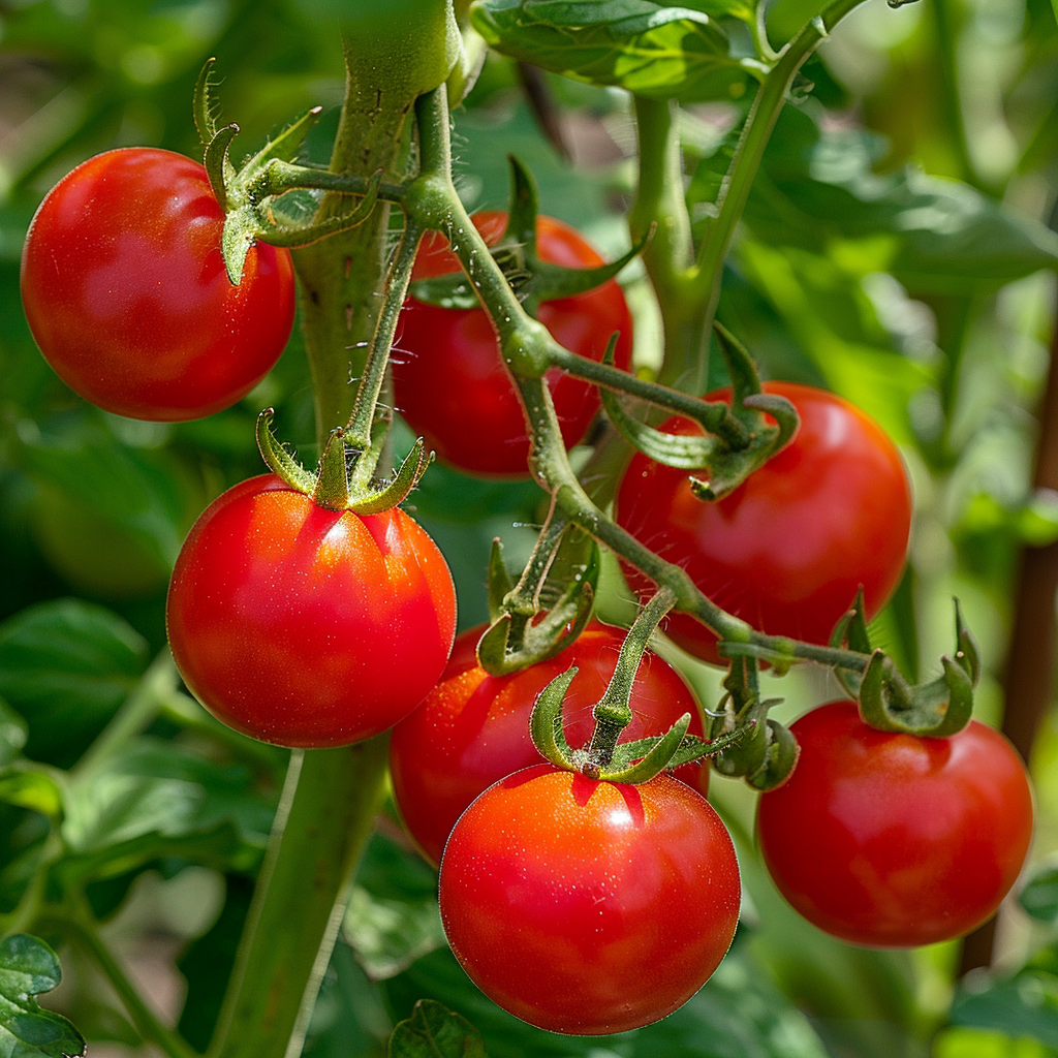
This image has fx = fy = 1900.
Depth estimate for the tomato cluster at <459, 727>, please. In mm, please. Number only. 364
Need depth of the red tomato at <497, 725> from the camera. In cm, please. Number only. 36.1
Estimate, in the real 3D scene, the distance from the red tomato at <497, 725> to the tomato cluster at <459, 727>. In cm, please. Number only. 0.8
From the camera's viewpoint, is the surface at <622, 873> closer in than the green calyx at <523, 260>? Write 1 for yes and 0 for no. 1
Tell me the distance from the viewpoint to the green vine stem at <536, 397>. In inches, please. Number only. 13.8
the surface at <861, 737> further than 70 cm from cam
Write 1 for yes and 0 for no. 0
